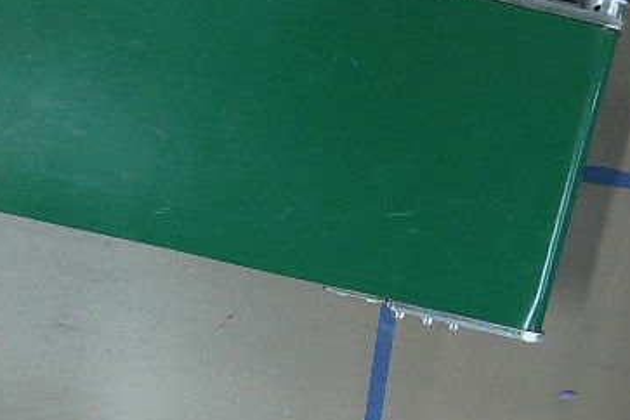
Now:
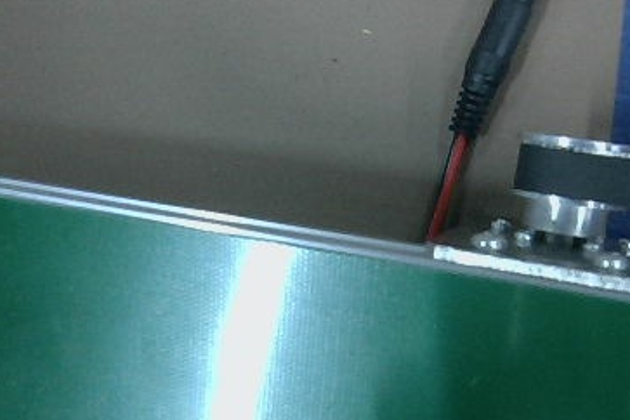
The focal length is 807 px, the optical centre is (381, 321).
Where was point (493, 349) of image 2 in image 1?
[381, 11]
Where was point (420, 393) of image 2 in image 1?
[348, 31]
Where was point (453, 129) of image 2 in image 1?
out of view
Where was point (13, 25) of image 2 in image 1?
out of view
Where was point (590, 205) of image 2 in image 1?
out of view
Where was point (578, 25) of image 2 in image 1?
out of view
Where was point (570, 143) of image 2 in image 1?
out of view
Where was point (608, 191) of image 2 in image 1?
out of view
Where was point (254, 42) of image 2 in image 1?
out of view
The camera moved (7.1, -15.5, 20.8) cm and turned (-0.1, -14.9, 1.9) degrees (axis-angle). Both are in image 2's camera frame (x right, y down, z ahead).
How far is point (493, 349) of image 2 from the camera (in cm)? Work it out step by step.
Match in image 1: (381, 11)
Lens distortion: small
With the camera's turn undone = (381, 11) rotated by (0.1, 14.9, -1.9) degrees = (585, -4)
Shift in y = -4 − 349 = -353 px
Pixels from centre = -4 − 321 = -325 px
Depth = (focal length × move down − pixels from centre × move ahead) ÷ shift = (807 × (-15.5) − (-325) × 20.8) ÷ (-353) = (-12508.5 − (-6760)) ÷ (-353) = -5748.5 ÷ (-353) = 16.3 cm
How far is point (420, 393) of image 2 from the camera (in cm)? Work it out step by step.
Match in image 1: (348, 31)
Lens distortion: small
With the camera's turn undone = (348, 31) rotated by (0.1, 14.9, -1.9) degrees = (551, 21)
Shift in y = 21 − 393 = -372 px
Pixels from centre = 21 − 321 = -300 px
Depth = (focal length × move down − pixels from centre × move ahead) ÷ shift = (807 × (-15.5) − (-300) × 20.8) ÷ (-372) = (-12508.5 − (-6240)) ÷ (-372) = -6268.5 ÷ (-372) = 16.9 cm
